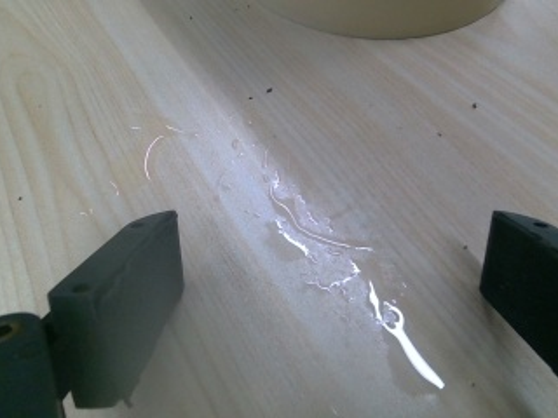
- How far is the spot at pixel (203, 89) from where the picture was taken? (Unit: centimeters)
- Roughly 14.0 centimeters.
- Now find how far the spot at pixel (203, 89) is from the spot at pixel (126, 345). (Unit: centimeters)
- Roughly 10.0 centimeters.
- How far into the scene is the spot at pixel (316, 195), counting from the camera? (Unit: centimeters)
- Roughly 11.6 centimeters.
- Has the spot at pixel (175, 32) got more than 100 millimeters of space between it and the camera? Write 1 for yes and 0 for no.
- 1
